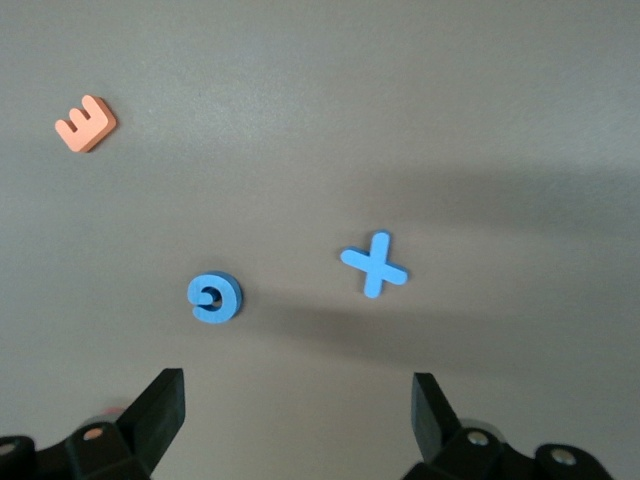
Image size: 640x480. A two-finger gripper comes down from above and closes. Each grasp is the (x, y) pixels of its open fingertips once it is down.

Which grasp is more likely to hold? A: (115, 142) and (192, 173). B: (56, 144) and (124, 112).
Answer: B

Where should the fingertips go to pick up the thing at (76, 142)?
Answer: [[44, 78], [132, 167]]

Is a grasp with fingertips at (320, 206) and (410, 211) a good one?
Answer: No

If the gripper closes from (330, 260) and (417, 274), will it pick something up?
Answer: Yes

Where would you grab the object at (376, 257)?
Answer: [[351, 203], [401, 317]]

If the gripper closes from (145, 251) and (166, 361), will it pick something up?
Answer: No

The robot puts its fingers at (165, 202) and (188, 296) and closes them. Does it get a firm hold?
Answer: No

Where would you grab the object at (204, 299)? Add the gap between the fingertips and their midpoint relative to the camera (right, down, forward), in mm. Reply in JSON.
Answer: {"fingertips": [[185, 262], [244, 328]], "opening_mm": 54, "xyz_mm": [-66, 32, 239]}

